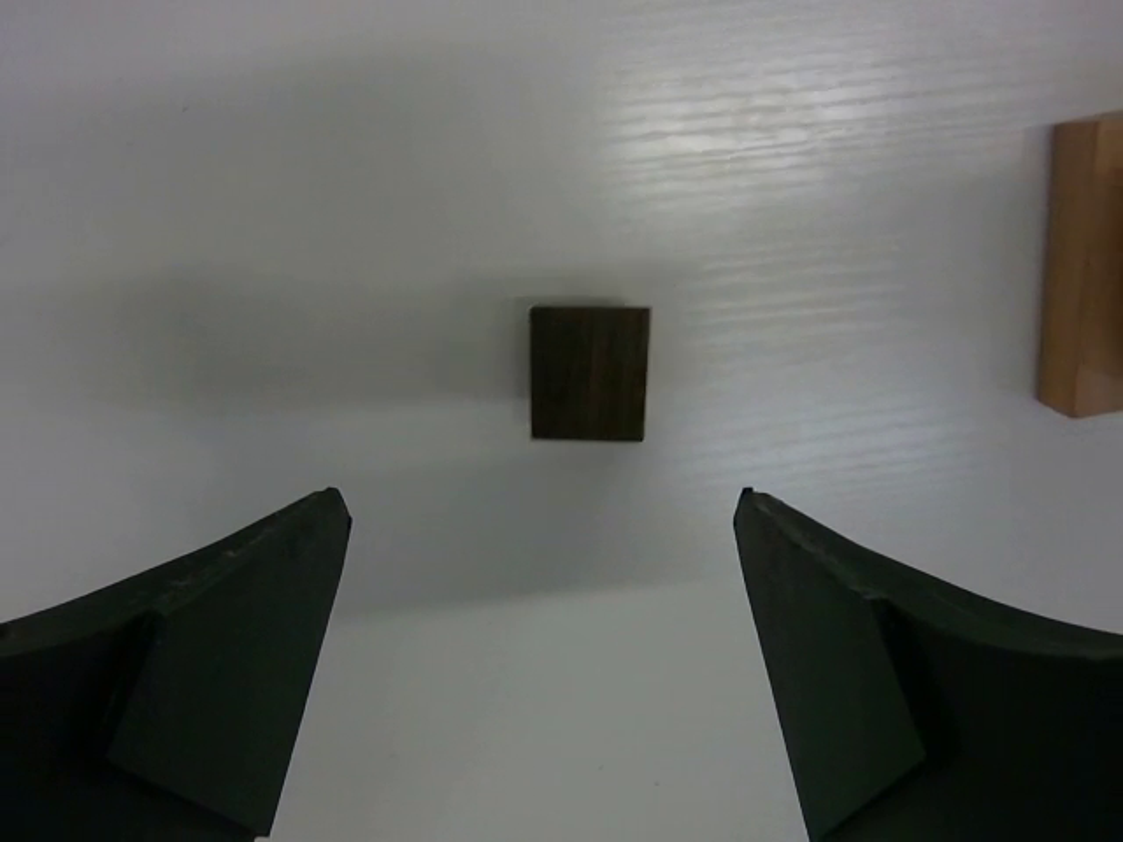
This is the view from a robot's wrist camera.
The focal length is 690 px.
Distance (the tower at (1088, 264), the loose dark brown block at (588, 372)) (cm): 12.6
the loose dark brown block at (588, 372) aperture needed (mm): 29
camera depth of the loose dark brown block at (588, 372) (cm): 17.1
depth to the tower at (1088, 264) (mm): 168
